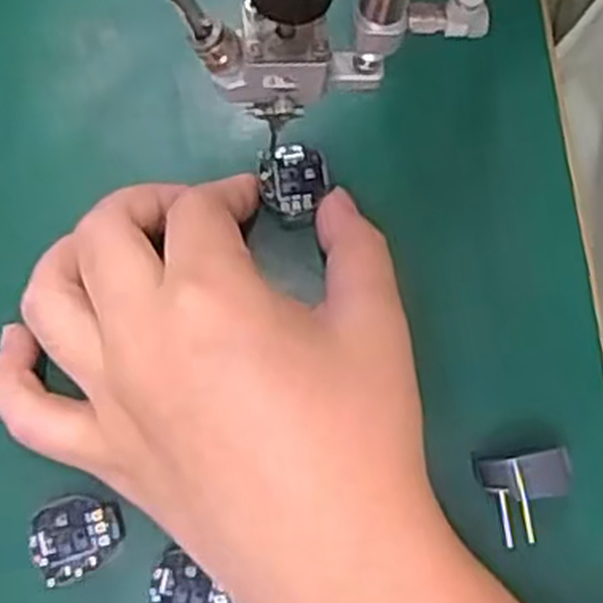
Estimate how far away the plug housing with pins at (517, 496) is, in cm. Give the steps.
Opposite edges: (513, 452), (513, 550)
Actual span ≈ 3.2 cm
Span in pixels = 550 − 452 = 98 px
Focal length ≈ 930 px
Distance from the camera = focal length × actual span / span in pixels = 930 × 3.2 / 98 = 30.4 cm
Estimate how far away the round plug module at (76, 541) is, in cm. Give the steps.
Opposite edges: (28, 536), (124, 536)
Actual span ≈ 3.1 cm
Span in pixels = 124 − 28 = 96 px
Distance from the camera = focal length × actual span / span in pixels = 930 × 3.1 / 96 = 30.0 cm
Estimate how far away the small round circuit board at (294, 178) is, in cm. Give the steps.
Opposite edges: (296, 142), (296, 223)
Actual span ≈ 2.9 cm
Span in pixels = 223 − 142 = 81 px
Distance from the camera = focal length × actual span / span in pixels = 930 × 2.9 / 81 = 33.3 cm
